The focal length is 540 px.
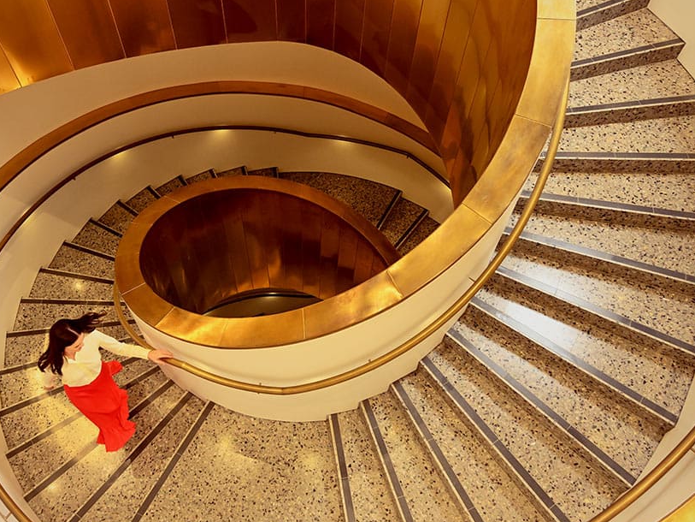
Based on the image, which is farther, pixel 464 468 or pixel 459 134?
pixel 459 134

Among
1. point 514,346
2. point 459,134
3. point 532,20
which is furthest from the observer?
point 459,134

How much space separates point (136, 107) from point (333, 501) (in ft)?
13.1

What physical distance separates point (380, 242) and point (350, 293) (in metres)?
2.79

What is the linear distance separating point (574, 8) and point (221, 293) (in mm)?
5179

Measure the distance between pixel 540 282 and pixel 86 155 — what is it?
14.0 ft

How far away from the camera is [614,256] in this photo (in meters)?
3.19

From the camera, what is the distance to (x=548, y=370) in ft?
10.1

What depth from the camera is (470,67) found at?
3549mm

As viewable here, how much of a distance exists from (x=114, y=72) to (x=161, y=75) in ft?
1.49

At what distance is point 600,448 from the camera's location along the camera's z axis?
2769 millimetres

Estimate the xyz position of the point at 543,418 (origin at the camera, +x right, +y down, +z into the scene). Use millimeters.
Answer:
(1082, 864, 2945)

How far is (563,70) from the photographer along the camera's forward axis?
244cm

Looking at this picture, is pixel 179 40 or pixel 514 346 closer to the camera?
pixel 514 346

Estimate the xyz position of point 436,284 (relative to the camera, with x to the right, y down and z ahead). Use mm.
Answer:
(427, 111, 2559)

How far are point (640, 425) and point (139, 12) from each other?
4346 mm

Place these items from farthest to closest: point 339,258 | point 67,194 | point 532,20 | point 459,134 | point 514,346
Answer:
point 339,258
point 67,194
point 459,134
point 514,346
point 532,20

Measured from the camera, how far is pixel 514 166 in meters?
2.41

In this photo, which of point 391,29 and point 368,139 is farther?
point 368,139

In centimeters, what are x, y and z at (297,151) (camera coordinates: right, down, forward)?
(-59, -129, 631)

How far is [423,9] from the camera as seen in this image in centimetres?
378

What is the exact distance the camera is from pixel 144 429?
3.69 m

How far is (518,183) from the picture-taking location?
2.40m
